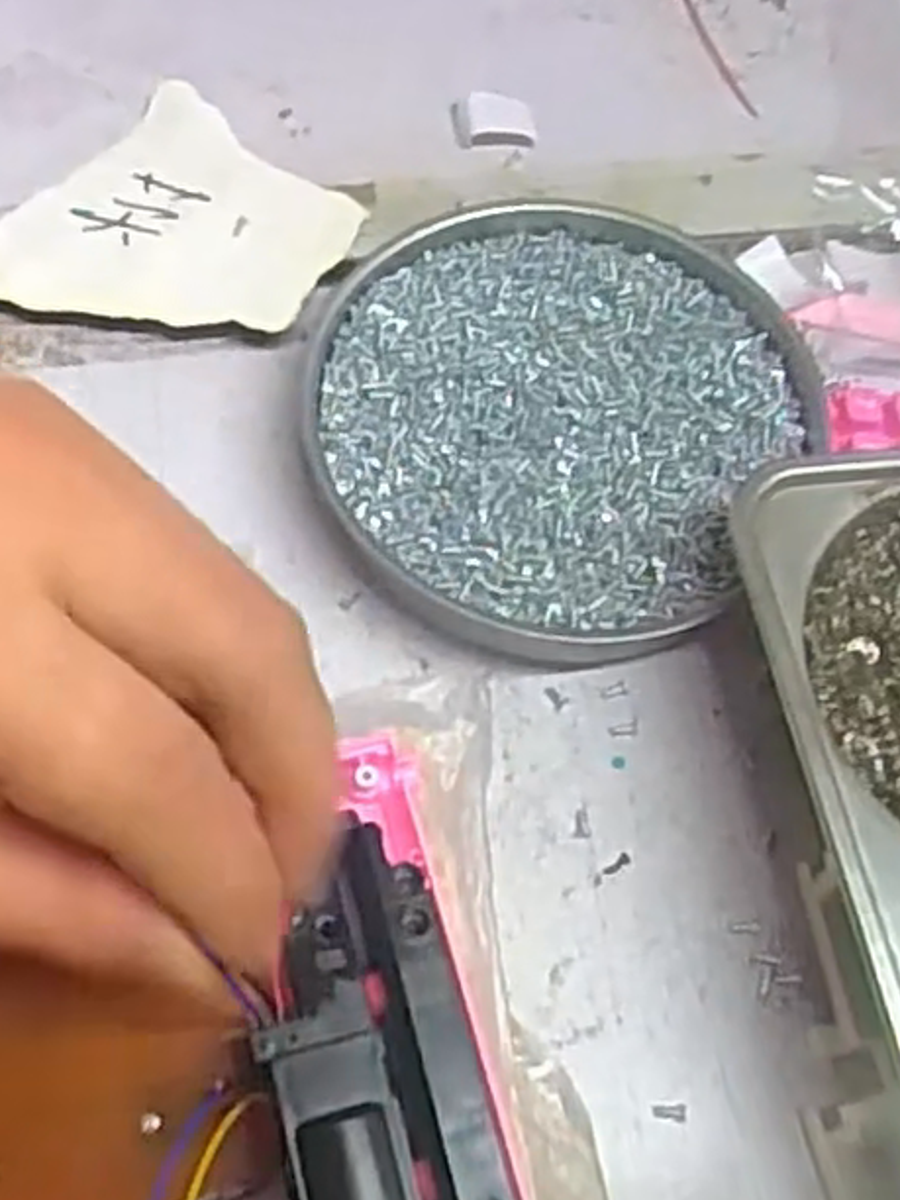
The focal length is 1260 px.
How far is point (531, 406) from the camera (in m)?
0.334
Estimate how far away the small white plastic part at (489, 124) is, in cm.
39.9
